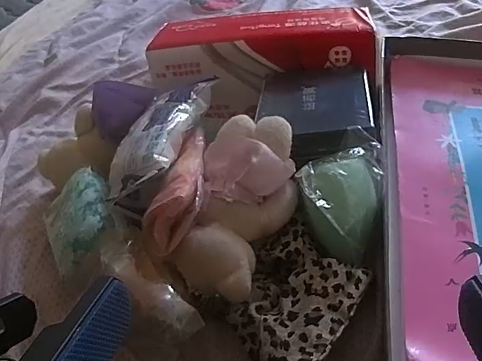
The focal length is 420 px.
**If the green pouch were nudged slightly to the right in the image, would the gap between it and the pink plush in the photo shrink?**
No.

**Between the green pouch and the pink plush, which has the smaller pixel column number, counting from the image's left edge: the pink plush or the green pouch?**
The pink plush.

